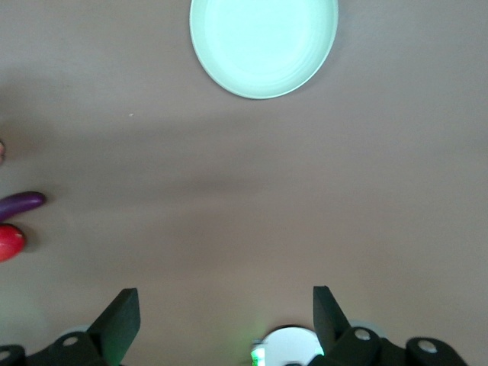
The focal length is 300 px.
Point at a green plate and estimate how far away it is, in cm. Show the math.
Pixel: (263, 45)
Edges: (194, 49), (330, 49)
Span in the image = 330 − 194 = 136 px
Physical span ≈ 21.5 cm
Depth = focal length × physical span ÷ span in the image = 300 × 21.5 ÷ 136 = 47.4 cm
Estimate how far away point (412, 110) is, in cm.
50.0
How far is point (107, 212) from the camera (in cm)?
60.8
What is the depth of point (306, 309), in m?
0.66
